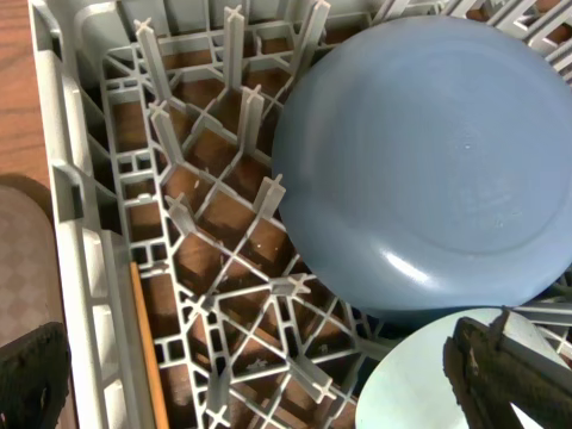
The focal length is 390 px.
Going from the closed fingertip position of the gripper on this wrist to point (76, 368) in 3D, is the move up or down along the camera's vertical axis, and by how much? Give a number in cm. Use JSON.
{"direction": "down", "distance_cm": 3.5}

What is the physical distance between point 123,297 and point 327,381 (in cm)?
12.8

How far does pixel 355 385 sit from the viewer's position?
0.856 ft

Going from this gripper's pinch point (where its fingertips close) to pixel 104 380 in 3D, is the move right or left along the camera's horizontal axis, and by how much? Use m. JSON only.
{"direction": "left", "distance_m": 0.081}

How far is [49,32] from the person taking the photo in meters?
0.207

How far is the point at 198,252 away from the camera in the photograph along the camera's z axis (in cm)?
27.8

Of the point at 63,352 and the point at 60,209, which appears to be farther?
the point at 60,209

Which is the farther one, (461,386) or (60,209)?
(60,209)

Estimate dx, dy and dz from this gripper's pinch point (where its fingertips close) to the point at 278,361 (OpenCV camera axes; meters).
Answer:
(0.003, 0.066, 0.170)

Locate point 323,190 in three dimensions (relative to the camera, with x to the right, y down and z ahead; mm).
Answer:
(20, -13, 212)

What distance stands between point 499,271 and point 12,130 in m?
0.339

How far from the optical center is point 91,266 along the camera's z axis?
0.634ft

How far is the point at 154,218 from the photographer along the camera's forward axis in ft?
0.901

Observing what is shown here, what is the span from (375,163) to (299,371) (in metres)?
0.123

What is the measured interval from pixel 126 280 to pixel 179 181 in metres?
0.084

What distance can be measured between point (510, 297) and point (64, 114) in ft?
0.845

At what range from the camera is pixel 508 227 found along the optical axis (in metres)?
0.212

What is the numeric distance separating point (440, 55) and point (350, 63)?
1.94 inches

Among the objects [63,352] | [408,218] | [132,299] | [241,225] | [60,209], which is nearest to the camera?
[63,352]

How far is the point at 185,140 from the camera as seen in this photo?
0.948ft

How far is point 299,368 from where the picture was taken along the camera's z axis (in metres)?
0.224

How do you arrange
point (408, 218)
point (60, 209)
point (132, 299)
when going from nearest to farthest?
point (60, 209)
point (408, 218)
point (132, 299)

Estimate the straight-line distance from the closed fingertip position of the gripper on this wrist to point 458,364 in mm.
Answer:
51

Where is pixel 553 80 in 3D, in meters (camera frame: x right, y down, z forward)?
(0.153, -0.077, 0.234)

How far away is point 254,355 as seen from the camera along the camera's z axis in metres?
0.263

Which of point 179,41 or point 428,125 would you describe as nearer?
point 428,125

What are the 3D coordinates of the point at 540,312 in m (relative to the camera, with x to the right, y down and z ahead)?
(0.157, 0.061, 0.254)
